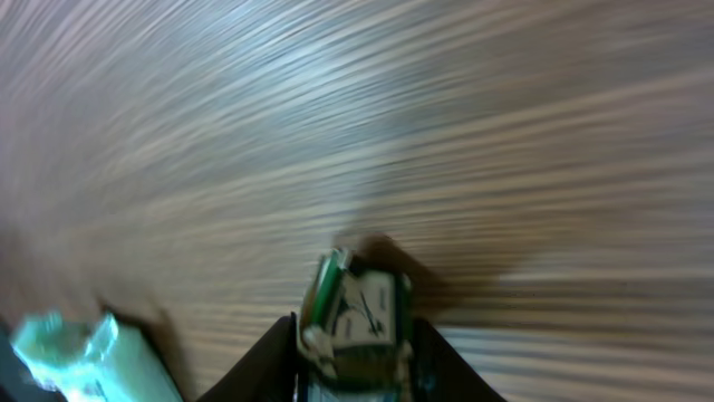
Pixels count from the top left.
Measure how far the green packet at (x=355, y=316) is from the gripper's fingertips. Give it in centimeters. about 1.8 cm
